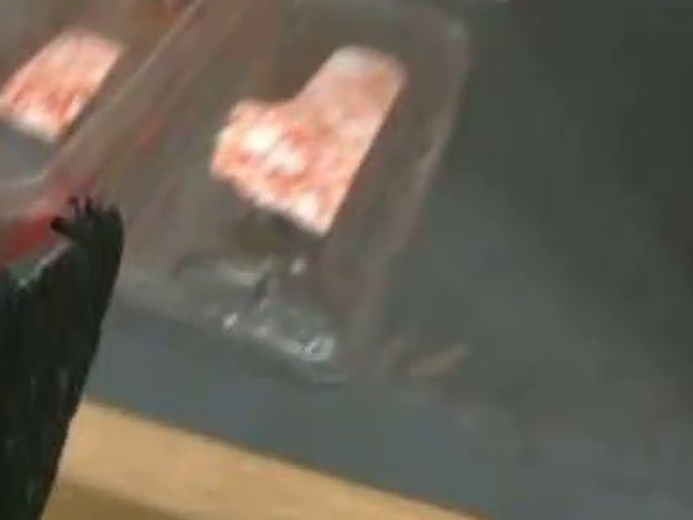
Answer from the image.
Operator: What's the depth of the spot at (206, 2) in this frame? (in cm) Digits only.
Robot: 42.7
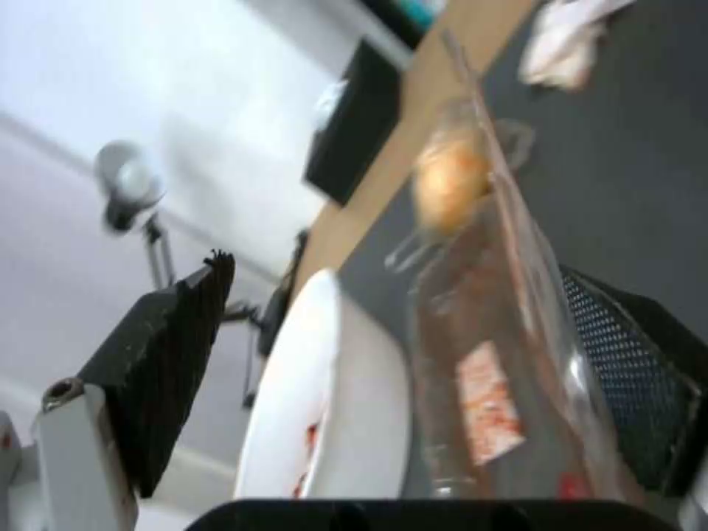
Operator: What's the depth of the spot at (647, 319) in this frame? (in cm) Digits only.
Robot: 8.3
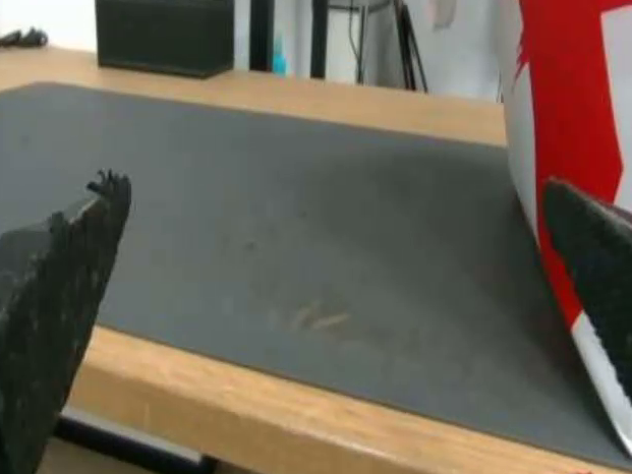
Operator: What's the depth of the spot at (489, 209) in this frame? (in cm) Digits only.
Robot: 42.5
